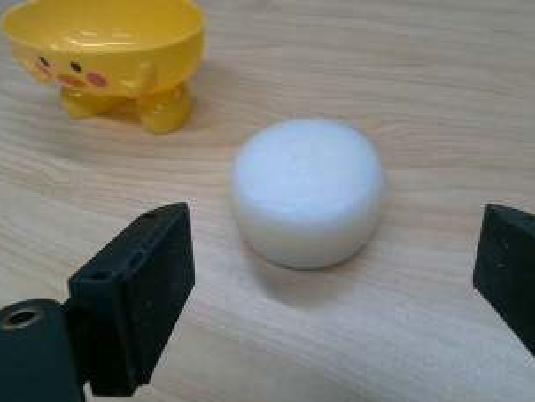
In this photo, the way the white ball at (307, 181) must go, left or right, to reach the shallow yellow bowl at (105, 30) is left.
The shallow yellow bowl at (105, 30) is the target; the vertical direction the white ball at (307, 181) needs to travel in the image is up.
The depth of the shallow yellow bowl at (105, 30) relative to the white ball at (307, 181), from the camera's perspective: farther.
